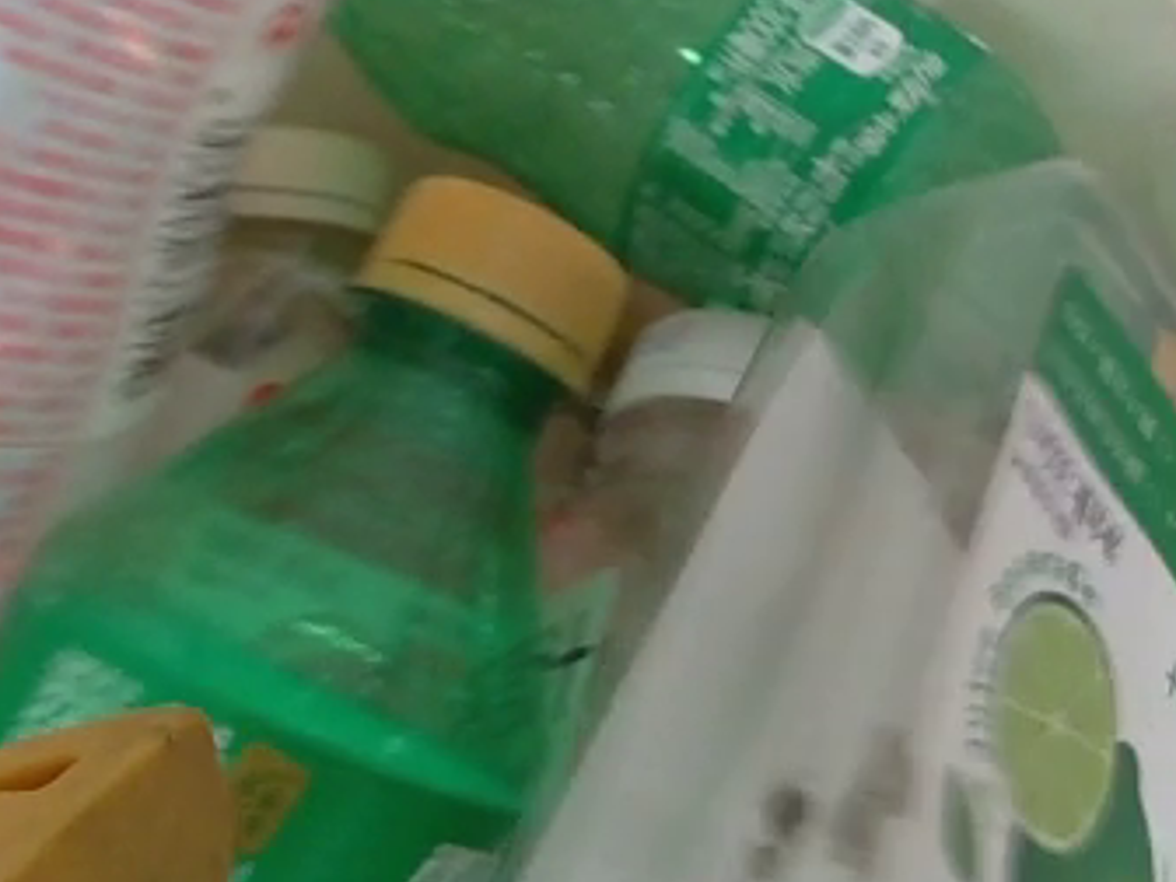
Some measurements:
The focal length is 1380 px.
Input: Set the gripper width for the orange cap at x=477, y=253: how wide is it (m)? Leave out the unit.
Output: 0.016
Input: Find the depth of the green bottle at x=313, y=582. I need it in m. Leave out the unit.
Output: 0.139
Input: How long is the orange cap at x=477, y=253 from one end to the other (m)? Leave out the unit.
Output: 0.030
